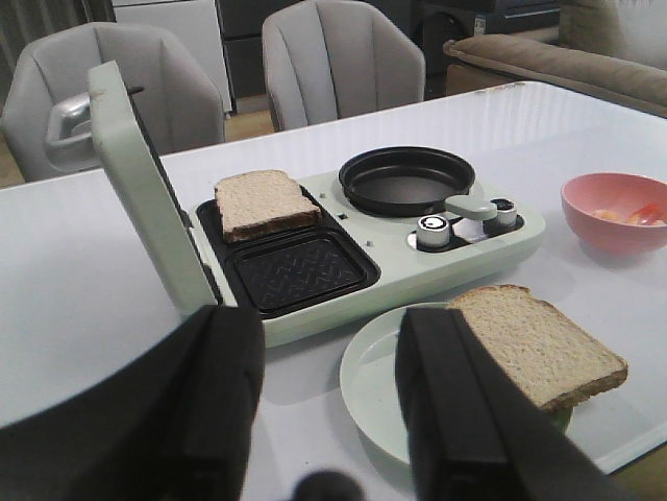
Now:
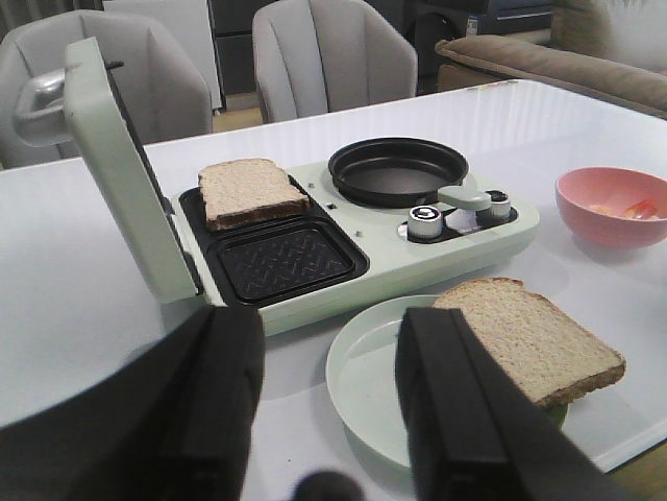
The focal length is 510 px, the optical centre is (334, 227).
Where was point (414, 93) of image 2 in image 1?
[422, 96]
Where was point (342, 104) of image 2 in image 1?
[351, 109]
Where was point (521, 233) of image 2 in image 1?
[528, 240]
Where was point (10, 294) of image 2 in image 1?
[38, 305]
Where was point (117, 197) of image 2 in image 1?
[142, 219]
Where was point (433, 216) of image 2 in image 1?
[440, 225]
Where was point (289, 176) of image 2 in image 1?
[301, 187]
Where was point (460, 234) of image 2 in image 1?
[467, 242]
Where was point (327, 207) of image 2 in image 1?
[339, 217]
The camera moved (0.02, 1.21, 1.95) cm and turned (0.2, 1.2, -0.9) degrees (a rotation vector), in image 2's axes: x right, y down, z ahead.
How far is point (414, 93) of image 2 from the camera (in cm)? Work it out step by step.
Match in image 1: (422, 96)
Lens distortion: small
Without the rotation = (422, 96) rotated by (-0.2, -1.2, 0.9) degrees = (413, 100)
Disparity in y = 100 - 93 = 7 px, too small to triangulate
Depth by eye ≈ 143.1 cm
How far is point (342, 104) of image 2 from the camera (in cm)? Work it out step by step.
Match in image 1: (351, 109)
Lens distortion: small
Without the rotation = (351, 109) rotated by (-0.2, -1.2, 0.9) degrees = (342, 111)
Disparity in y = 111 - 104 = 7 px, too small to triangulate
Depth by eye ≈ 146.2 cm
